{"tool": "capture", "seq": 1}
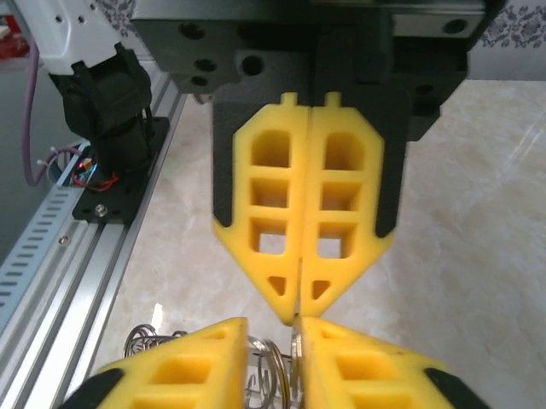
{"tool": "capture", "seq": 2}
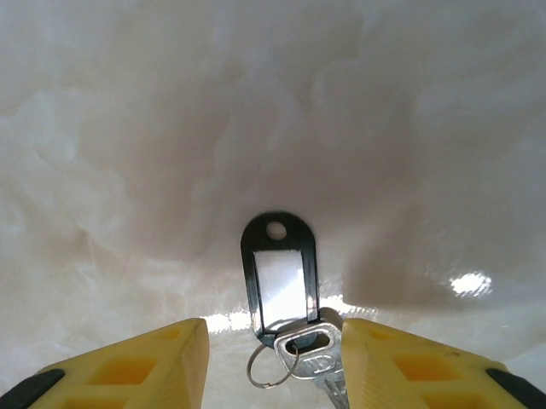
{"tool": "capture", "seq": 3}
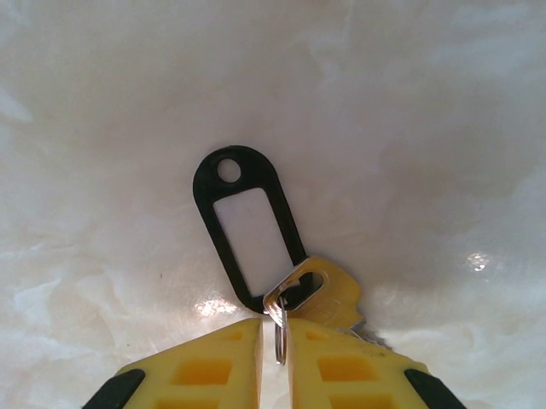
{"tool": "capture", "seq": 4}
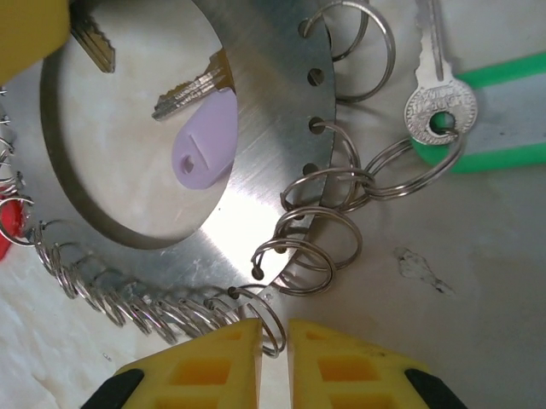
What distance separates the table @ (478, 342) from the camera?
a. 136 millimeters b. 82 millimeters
b.

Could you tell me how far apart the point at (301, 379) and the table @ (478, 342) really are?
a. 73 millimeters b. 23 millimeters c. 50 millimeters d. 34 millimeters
c.

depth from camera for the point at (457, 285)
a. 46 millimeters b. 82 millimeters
b.

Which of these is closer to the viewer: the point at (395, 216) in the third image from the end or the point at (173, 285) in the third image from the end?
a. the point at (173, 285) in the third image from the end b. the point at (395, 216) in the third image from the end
b.

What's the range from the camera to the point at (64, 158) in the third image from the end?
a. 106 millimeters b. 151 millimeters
a.

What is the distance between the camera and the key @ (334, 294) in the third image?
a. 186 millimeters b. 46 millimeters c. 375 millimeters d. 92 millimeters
d.

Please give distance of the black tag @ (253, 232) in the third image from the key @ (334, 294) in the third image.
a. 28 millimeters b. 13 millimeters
a.

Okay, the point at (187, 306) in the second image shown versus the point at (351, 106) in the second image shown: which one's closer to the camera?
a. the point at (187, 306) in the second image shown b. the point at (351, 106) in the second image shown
b.

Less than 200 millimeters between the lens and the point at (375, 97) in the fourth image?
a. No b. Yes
b.

